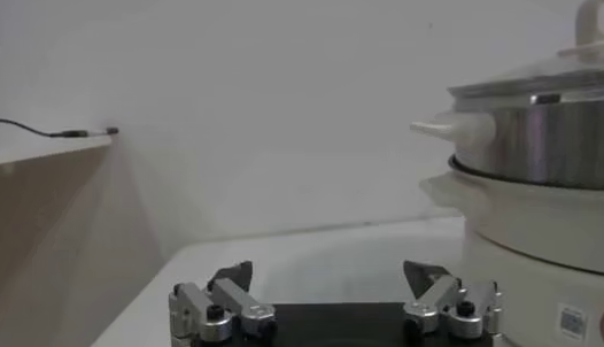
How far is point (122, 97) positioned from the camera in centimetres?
64.7

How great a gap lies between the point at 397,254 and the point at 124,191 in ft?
1.57

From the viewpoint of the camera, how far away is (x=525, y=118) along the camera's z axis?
0.843 feet

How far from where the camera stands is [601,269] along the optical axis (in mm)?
241

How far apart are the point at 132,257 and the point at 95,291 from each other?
9.9 centimetres

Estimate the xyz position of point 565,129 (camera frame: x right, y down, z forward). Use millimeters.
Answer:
(168, -28, 236)

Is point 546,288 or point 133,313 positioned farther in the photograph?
point 133,313

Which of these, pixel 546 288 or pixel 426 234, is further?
pixel 426 234

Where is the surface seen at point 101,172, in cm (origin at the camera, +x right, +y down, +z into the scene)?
(-35.3, -0.1, 66.7)

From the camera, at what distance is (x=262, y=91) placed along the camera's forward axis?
0.64 m

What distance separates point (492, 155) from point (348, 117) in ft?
1.19

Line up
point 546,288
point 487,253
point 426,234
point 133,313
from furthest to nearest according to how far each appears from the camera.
point 426,234 → point 133,313 → point 487,253 → point 546,288

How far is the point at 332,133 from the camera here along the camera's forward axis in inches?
25.36

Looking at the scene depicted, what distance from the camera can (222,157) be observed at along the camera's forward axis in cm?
65.7

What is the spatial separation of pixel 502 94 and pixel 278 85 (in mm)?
418

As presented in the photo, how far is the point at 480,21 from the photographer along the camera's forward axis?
0.60 metres

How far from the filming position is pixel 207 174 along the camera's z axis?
66.2cm
